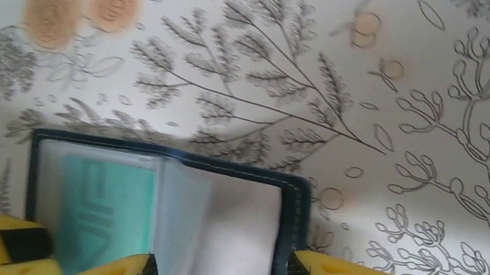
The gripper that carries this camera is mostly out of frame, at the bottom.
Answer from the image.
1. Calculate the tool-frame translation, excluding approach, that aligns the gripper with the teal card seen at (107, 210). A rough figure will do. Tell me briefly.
The gripper should go 5 cm left and 3 cm down.
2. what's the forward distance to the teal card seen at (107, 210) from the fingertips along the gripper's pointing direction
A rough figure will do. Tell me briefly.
About 6 cm.
